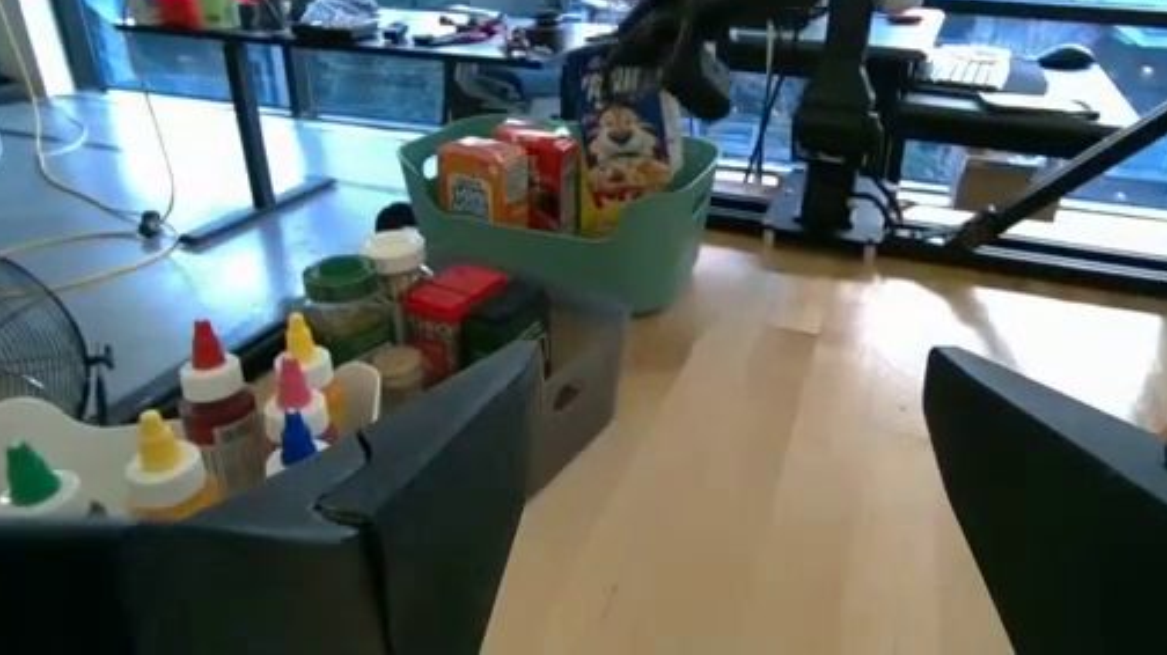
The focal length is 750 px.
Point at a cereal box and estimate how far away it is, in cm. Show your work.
Pixel: (482, 165)
Opposite edges: (441, 178), (529, 183)
Apparent span = √((529 - 441)² + (183 - 178)²) = 88 px
Physical span ≈ 7.9 cm
Depth = focal length × physical span / apparent span = 750 × 7.9 / 88 = 67.3 cm
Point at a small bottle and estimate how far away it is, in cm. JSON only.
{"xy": [170, 482], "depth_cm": 31.0}
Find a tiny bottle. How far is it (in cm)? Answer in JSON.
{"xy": [45, 491], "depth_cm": 29.2}
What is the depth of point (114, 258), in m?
2.573
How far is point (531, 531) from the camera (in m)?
0.425
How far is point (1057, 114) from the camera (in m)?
1.115
